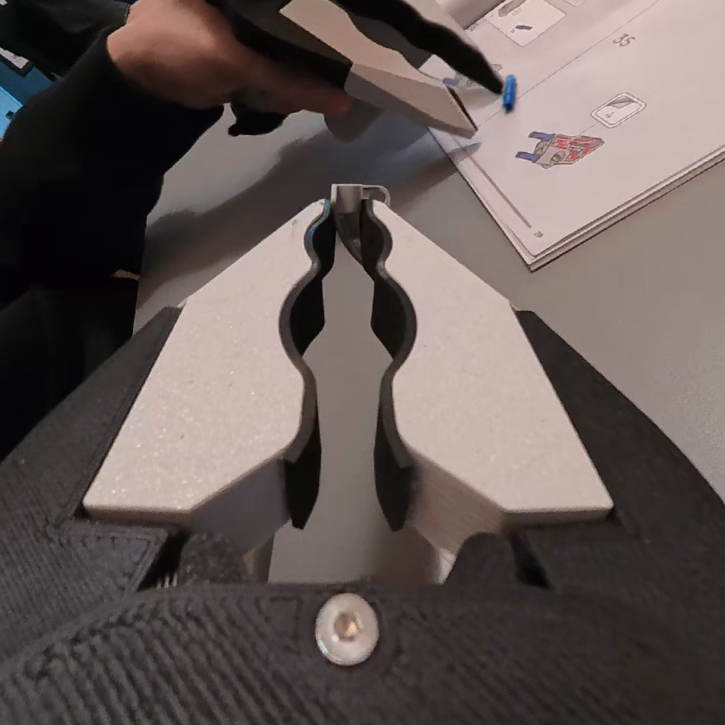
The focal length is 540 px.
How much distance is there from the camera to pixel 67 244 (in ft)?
1.129

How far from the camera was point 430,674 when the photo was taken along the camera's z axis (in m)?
0.054

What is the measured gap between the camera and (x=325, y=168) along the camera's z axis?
0.312 meters

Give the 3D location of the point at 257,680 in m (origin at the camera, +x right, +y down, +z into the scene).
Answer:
(-0.009, 0.026, 0.053)

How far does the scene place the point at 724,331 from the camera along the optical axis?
0.148 m

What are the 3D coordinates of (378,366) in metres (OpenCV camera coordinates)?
(0.006, -0.003, 0.211)

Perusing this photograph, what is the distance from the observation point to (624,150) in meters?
0.193

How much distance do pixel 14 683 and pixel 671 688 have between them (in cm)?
5.6

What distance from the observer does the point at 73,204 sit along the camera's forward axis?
0.322 metres

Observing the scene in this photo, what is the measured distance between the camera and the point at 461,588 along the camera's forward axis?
0.194 feet

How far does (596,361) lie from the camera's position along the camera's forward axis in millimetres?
164

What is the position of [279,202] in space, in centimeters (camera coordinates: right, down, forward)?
(-5.2, -10.5, 32.2)

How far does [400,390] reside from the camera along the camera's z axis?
8.2 centimetres
